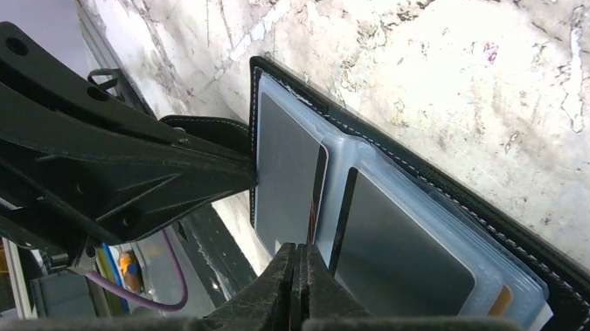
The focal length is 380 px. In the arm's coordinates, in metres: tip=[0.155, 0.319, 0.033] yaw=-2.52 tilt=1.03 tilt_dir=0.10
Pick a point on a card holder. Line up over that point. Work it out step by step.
Card holder: pixel (582, 301)
Where the gripper would land: (340, 234)
Error right in the picture ~ 0.089 m
Error up in the picture ~ 0.026 m, after correcting for the viewing angle (in raw pixels, the point is below the landing spot)
Picture right, in the arm's axes = (cos(yaw), sin(yaw)) = (cos(-2.52), sin(-2.52)) = (-0.813, -0.582)
Picture up, in the arm's axes = (-sin(yaw), cos(yaw)) = (0.582, -0.813)
Move = error right * picture right + error up * picture up = 0.089 * (-0.813, -0.582) + 0.026 * (0.582, -0.813) = (-0.057, -0.073) m
New position = tip + move = (0.155, 0.319) + (-0.057, -0.073) = (0.098, 0.246) m
Distance to move = sqrt((-0.057)**2 + (-0.073)**2) = 0.093 m
Lined up before the move (within 0.02 m)? 0.093 >= 0.02, so no
